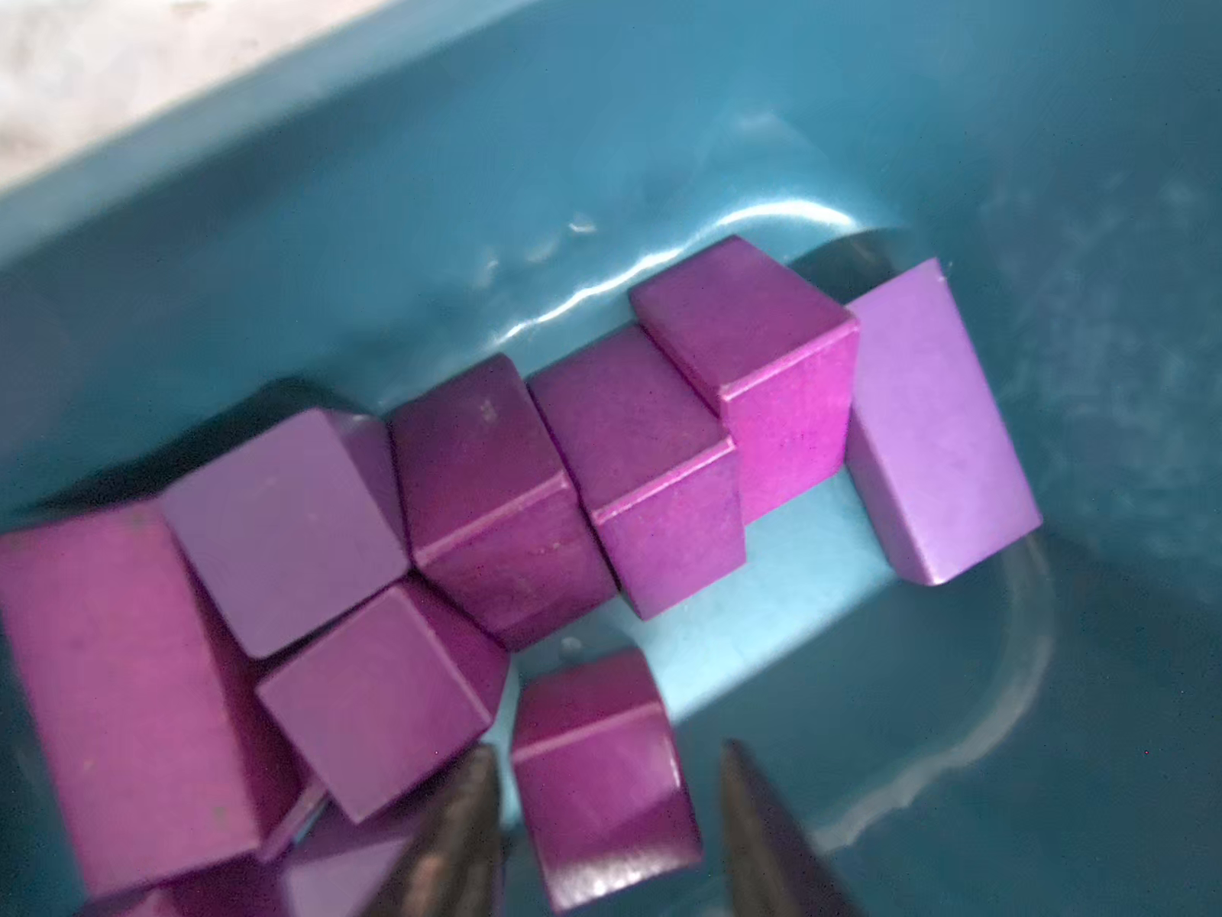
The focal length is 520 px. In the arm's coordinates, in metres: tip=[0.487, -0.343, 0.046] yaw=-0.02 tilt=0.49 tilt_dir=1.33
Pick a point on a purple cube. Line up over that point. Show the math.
Purple cube: at (603, 802)
Spot straight below the gripper: (614, 764)
Offset right in the image ≈ -0.003 m
Offset up in the image ≈ -0.003 m
Image right, in the arm's axes = (cos(yaw), sin(yaw)) = (cos(-0.02), sin(-0.02)) = (1.000, -0.020)
Image up, in the arm's axes = (-sin(yaw), cos(yaw)) = (0.020, 1.000)
Move = offset right * image right + offset up * image up = -0.003 * (1.000, -0.020) + (-0.003) * (0.020, 1.000) = (-0.003, -0.003) m
Goal = tip + move = (0.487, -0.343) + (-0.003, -0.003) = (0.484, -0.346) m
Distance to move = sqrt((-0.003)^2 + (-0.003)^2) = 0.004 m
Lined up to begin with (within 0.02 m)? 0.004 < 0.02, so yes
